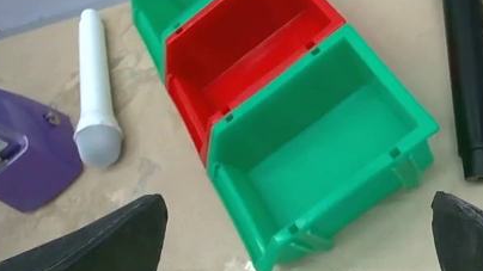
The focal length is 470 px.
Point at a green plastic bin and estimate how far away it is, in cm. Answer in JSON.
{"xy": [329, 139], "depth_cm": 43.2}
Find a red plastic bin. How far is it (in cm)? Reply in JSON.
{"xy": [270, 17], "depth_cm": 48.2}
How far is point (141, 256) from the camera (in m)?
0.128
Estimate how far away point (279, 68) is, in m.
0.394
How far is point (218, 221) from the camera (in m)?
0.450
